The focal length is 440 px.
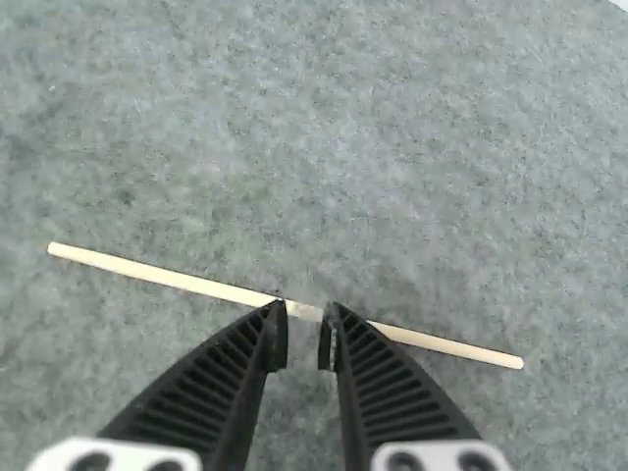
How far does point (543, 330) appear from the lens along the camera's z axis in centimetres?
20.0

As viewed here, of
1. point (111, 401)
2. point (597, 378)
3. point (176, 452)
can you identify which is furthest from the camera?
point (597, 378)

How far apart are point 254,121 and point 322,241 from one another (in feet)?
0.202

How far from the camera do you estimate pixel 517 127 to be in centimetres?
24.0

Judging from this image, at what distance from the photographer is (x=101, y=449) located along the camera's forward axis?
0.073m

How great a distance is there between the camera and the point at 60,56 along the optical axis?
0.603 feet

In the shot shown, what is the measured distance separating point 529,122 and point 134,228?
0.209 metres

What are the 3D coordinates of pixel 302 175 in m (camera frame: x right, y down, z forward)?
(-0.003, -0.025, 0.194)

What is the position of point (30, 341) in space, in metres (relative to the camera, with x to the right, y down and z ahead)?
(-0.091, 0.036, 0.146)

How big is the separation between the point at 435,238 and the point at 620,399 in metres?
0.106

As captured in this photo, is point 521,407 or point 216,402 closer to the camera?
point 216,402

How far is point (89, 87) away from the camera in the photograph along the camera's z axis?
182 mm

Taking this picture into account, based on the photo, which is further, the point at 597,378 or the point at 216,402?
the point at 597,378

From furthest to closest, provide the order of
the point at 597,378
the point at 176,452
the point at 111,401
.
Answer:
the point at 597,378 > the point at 111,401 > the point at 176,452

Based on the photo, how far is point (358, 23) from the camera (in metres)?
0.233

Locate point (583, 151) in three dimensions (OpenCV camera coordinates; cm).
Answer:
(15.2, -4.5, 24.9)

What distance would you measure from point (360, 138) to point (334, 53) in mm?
49

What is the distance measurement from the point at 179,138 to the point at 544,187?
7.11 inches

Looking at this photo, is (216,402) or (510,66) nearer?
(216,402)

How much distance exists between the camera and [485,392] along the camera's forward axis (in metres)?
0.184

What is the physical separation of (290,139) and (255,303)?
0.246 ft

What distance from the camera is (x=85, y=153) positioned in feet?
0.565

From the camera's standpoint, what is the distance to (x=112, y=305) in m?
0.157
